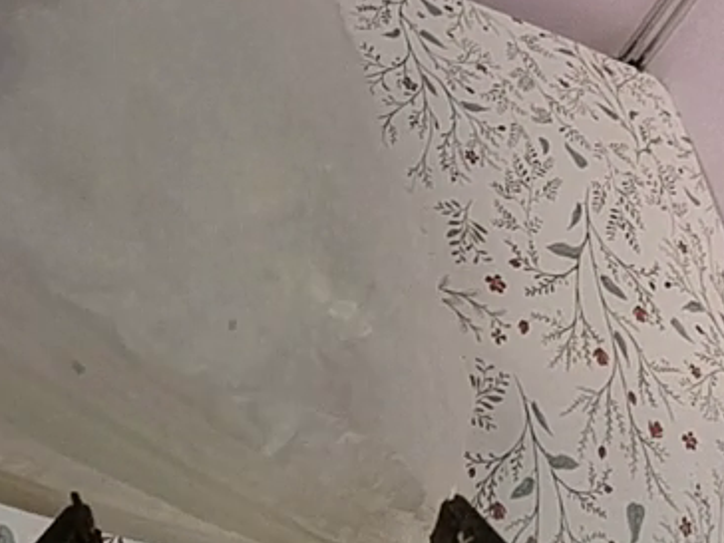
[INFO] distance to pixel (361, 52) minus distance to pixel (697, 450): 101 mm
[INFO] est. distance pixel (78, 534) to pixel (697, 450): 531 mm
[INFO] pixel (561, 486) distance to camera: 436 mm
